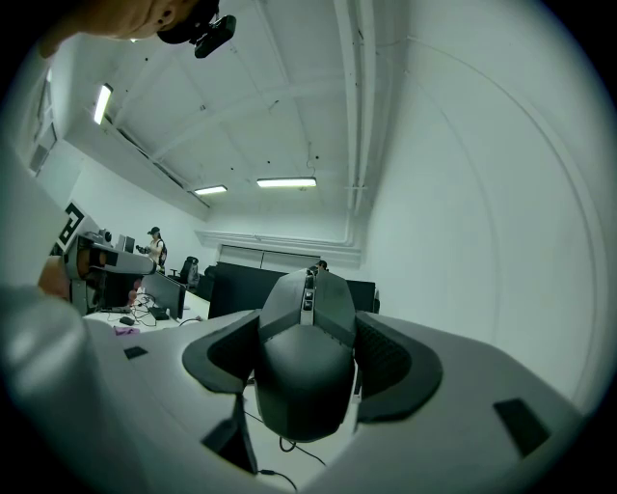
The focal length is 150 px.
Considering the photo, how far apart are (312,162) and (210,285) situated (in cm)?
275.3

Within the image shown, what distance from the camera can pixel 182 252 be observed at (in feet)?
13.104

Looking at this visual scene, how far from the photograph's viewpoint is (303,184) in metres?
2.552

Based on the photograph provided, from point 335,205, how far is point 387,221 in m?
2.001

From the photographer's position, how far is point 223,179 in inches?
141.98

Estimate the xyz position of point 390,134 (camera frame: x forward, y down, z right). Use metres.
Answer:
(1.370, -1.319, 1.003)

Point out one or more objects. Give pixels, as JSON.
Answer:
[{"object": "computer mouse", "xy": [304, 363]}]

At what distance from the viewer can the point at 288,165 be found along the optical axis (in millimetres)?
2902

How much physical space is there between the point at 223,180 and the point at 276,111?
274.7cm

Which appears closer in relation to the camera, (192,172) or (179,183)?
(192,172)

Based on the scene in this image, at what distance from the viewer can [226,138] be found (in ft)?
7.373

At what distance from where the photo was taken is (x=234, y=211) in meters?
4.491

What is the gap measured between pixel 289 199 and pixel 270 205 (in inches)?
23.77

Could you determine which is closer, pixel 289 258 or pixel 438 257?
pixel 438 257

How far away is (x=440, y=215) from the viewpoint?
1.921 ft

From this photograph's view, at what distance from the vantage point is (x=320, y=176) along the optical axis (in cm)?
304.5

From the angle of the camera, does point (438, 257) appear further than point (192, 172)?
No

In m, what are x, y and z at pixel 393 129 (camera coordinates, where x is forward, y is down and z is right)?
(1.229, -1.267, 0.954)
